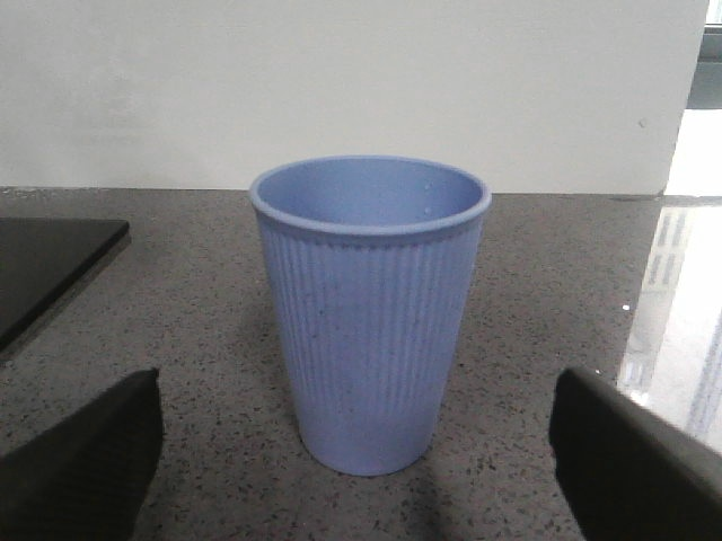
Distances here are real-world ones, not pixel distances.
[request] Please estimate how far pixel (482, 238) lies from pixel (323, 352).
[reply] I get 26 cm.
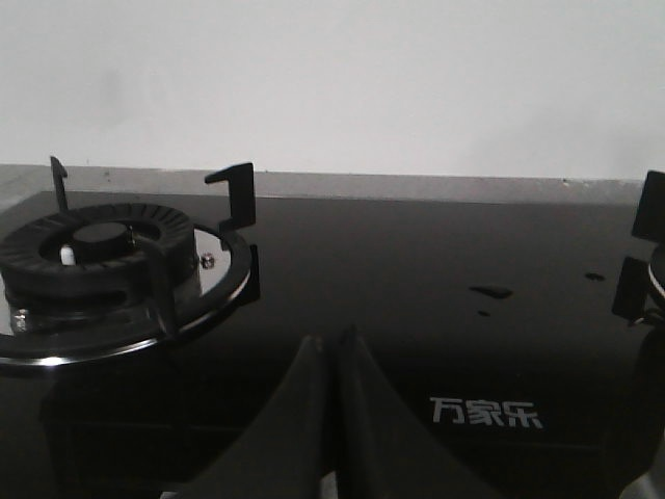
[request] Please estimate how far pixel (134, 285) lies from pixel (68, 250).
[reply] I get 5 cm.
